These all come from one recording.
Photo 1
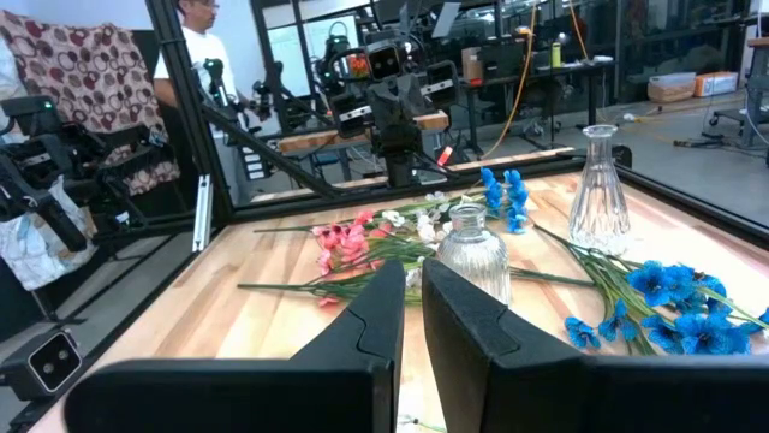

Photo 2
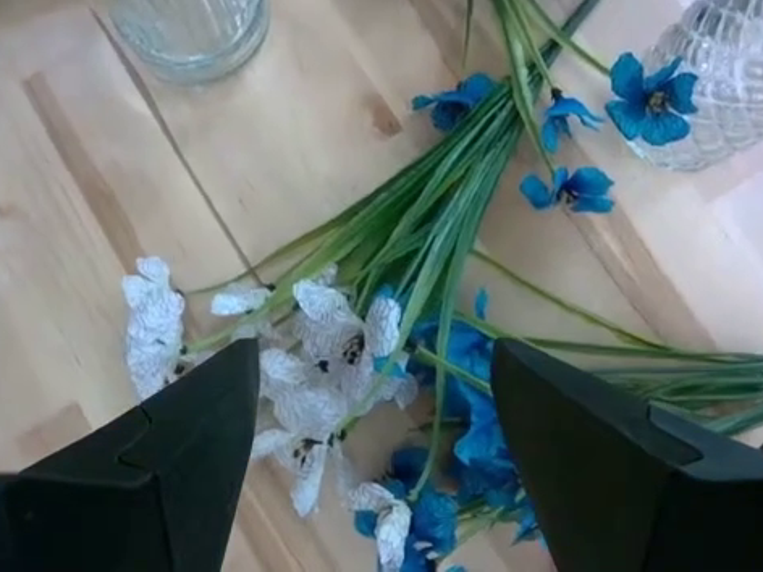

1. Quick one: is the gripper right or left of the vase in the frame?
Right.
